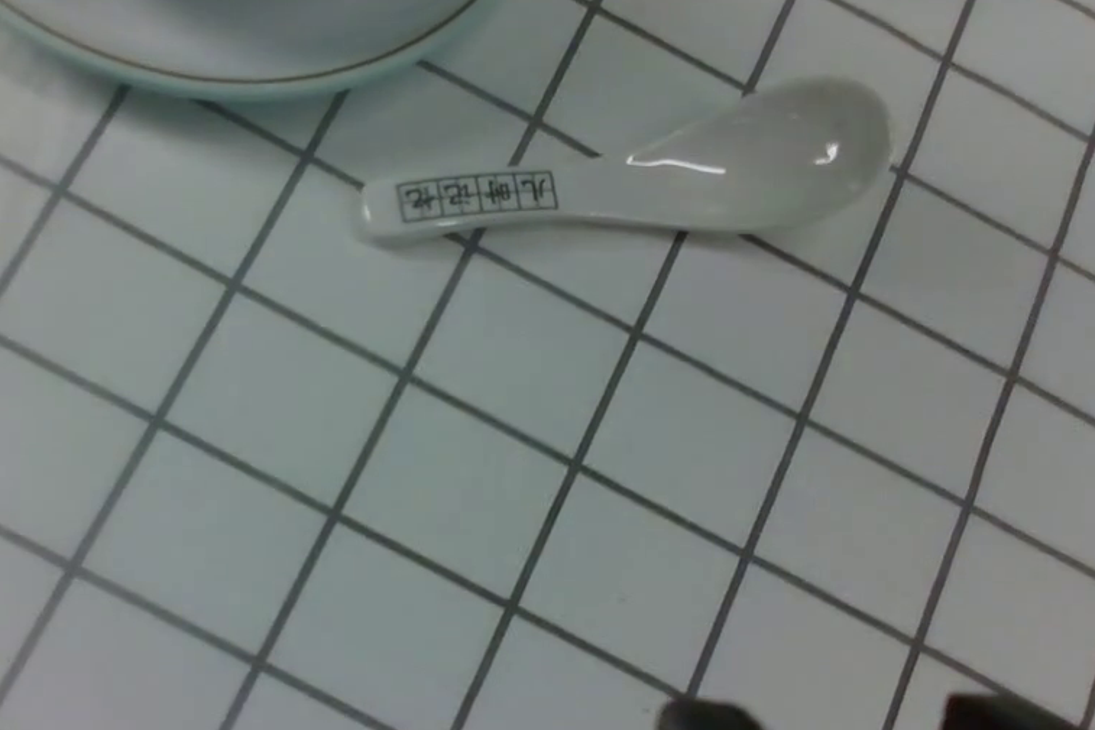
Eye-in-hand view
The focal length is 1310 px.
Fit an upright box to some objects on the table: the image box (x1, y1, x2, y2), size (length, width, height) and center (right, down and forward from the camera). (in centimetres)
1. white ceramic spoon: [362, 78, 891, 243], [13.1, 3.5, 2.8], [1.9, -4.4, 34.3] cm

